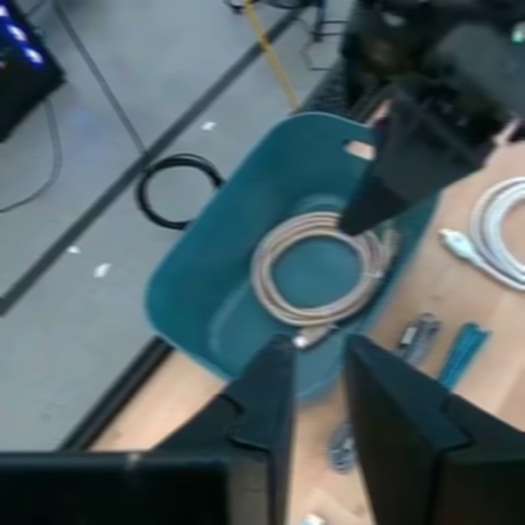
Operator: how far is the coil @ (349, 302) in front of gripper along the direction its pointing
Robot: Approx. 0.343 m
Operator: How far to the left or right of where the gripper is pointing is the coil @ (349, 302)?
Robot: 0.068 m right
